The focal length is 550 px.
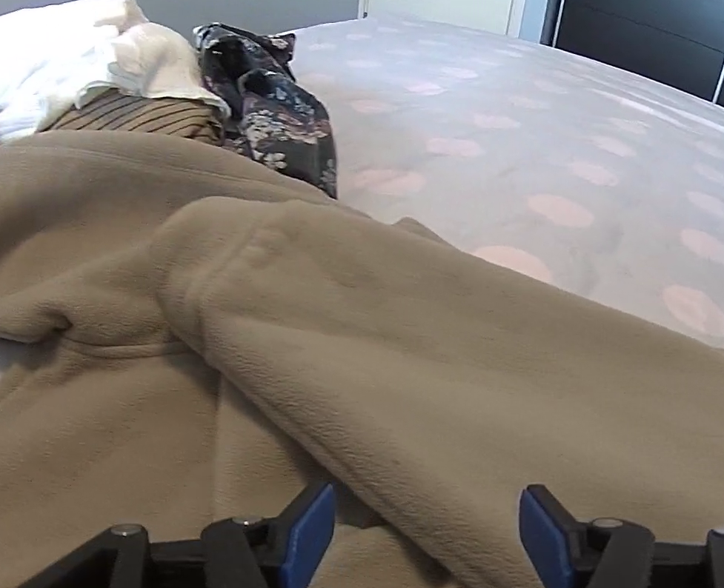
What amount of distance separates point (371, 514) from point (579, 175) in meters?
0.568

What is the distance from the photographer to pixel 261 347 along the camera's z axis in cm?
26.6

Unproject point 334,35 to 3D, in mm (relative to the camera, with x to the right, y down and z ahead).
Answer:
(-81, -628, 1249)

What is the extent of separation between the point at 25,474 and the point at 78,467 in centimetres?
3.7

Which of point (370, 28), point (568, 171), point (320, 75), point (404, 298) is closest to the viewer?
point (404, 298)

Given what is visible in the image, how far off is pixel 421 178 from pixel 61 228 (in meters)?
0.376

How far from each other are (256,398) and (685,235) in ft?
1.753

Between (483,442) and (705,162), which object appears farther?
(705,162)

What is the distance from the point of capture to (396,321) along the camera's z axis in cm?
28.6

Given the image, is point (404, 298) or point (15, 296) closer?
point (404, 298)

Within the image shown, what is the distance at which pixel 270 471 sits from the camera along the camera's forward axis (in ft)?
0.844

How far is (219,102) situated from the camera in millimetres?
513

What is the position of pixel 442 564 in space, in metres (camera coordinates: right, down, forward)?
(0.031, 0.108, 0.202)

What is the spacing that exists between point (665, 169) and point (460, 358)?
0.648m

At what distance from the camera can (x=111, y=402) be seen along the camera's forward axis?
30.9 cm

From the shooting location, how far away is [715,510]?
196 millimetres

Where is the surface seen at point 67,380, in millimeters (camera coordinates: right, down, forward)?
(-191, 49, 320)

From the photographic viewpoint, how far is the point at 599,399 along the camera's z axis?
245 millimetres

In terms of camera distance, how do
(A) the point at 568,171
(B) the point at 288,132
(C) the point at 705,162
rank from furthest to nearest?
(C) the point at 705,162, (A) the point at 568,171, (B) the point at 288,132

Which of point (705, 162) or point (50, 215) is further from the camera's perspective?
point (705, 162)

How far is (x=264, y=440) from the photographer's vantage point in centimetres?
27.0

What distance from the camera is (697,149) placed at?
842 millimetres

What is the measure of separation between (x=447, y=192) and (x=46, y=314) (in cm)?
41.0
